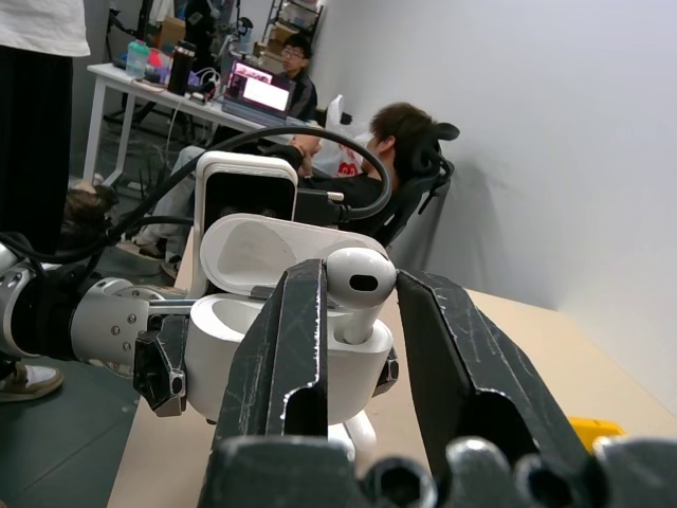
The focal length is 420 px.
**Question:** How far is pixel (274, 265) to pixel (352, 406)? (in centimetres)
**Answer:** Estimated: 5.6 centimetres.

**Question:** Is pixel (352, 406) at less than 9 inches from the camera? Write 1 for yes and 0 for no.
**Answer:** 1

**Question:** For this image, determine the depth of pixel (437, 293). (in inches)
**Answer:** I'd estimate 3.1 inches.

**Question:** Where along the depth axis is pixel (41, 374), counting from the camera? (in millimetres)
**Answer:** Depth: 1045 millimetres.

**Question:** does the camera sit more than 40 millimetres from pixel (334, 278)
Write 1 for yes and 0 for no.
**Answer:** 1

